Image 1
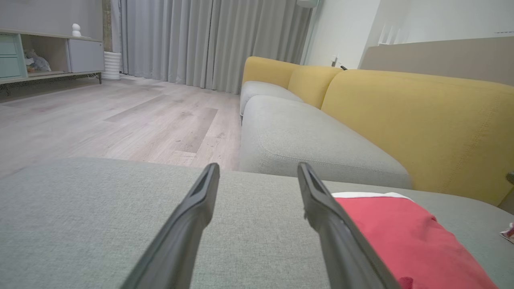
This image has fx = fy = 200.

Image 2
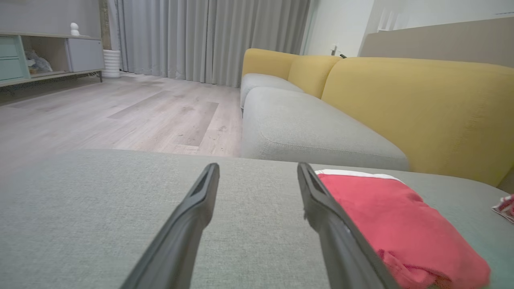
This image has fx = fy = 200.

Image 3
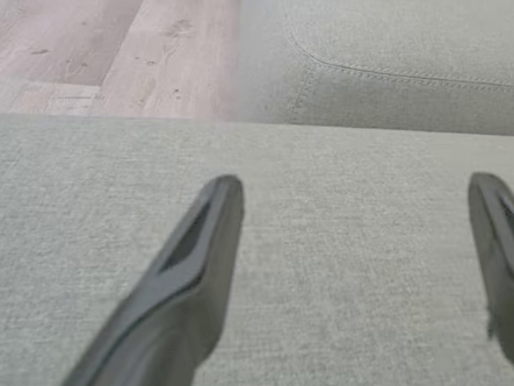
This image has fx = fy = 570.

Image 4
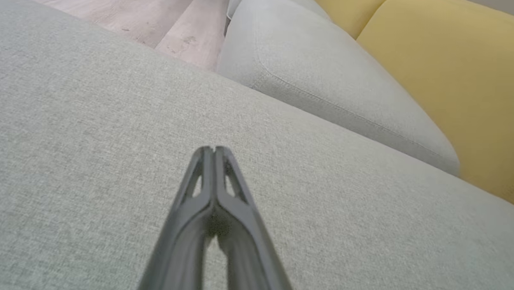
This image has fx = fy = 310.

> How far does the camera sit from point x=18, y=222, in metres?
0.13
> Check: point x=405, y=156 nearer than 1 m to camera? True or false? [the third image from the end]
true
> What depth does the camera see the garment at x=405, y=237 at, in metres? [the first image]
0.22
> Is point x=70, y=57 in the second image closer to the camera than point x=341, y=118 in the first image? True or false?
false
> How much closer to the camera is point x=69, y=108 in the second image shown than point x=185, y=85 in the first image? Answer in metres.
1.86
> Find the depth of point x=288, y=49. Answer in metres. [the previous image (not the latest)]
0.56
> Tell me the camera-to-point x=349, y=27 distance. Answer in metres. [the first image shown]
1.86
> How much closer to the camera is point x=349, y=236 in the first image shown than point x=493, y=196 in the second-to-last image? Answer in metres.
0.03
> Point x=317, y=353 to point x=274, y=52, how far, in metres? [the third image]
0.45
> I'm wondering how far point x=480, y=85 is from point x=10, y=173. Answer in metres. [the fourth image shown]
1.02
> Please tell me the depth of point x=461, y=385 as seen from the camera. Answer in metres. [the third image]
0.17
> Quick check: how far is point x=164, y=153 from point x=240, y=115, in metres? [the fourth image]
0.12
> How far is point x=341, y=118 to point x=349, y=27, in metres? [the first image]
1.23
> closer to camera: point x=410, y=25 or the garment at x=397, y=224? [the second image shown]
garment at x=397, y=224
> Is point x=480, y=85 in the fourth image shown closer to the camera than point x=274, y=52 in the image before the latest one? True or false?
false
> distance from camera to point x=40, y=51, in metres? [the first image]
1.69
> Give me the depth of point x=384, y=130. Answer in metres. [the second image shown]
0.86
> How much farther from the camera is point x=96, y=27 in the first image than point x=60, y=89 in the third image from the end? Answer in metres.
0.56
